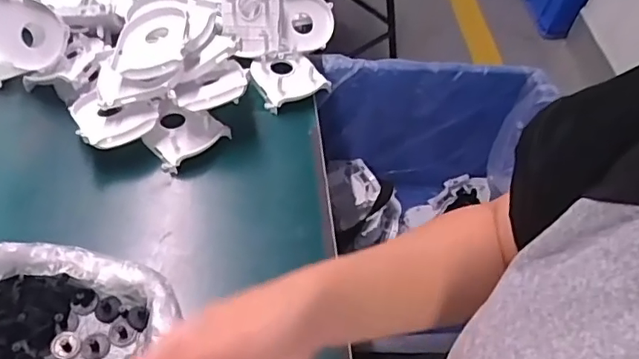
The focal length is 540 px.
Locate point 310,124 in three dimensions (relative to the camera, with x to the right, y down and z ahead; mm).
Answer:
(-10, -53, 530)

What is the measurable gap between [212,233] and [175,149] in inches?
3.55

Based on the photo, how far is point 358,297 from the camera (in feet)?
1.098

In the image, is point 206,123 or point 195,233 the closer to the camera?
point 195,233

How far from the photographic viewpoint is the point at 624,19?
1337 millimetres

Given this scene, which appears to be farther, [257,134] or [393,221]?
[393,221]

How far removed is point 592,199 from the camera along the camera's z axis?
262 mm

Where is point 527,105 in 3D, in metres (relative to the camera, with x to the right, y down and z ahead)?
(0.307, -0.108, 0.817)

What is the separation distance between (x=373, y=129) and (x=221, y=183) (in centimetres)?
47.2

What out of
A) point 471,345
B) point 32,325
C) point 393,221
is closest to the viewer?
point 471,345

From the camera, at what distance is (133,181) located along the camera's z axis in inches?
19.10

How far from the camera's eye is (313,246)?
0.456 metres

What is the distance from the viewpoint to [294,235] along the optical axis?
46.4 centimetres

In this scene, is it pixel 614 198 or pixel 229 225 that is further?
pixel 229 225

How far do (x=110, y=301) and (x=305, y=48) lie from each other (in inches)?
12.74

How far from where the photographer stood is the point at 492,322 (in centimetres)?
28.9

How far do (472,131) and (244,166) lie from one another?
55.4 cm

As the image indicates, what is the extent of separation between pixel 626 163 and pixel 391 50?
1371 mm

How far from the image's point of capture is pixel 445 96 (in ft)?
2.864

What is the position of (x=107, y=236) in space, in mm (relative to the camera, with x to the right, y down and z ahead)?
(-175, 47, 439)

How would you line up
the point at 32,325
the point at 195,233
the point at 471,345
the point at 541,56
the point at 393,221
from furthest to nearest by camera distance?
the point at 541,56
the point at 393,221
the point at 195,233
the point at 32,325
the point at 471,345

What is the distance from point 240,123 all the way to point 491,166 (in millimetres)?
510

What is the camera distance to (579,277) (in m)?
0.254
